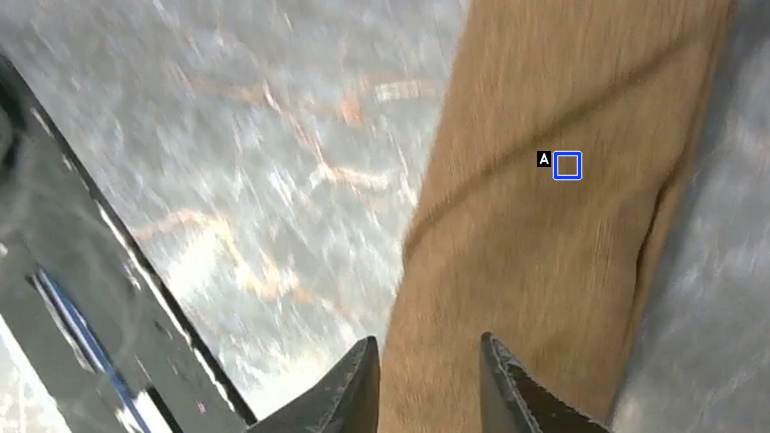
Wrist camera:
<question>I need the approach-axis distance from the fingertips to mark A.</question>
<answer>approximately 4.8 cm</answer>
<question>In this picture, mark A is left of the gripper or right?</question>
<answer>right</answer>
